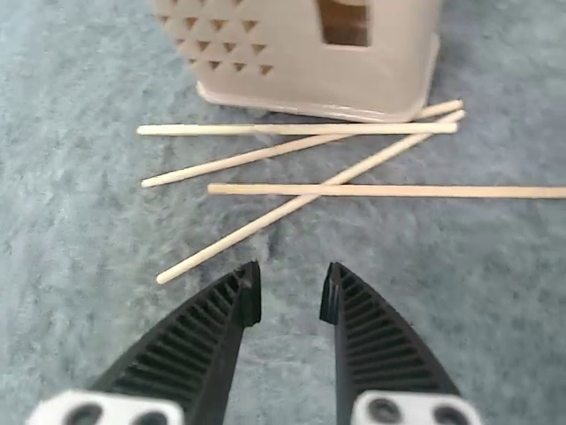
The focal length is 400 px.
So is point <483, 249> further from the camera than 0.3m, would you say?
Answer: Nope
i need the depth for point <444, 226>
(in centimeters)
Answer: Roughly 20.8cm.
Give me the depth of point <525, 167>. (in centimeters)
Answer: It's 21.0cm away.
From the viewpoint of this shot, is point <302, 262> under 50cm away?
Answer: Yep
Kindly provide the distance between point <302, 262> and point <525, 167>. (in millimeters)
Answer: About 127mm.
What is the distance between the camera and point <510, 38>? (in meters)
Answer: That's 0.235m.
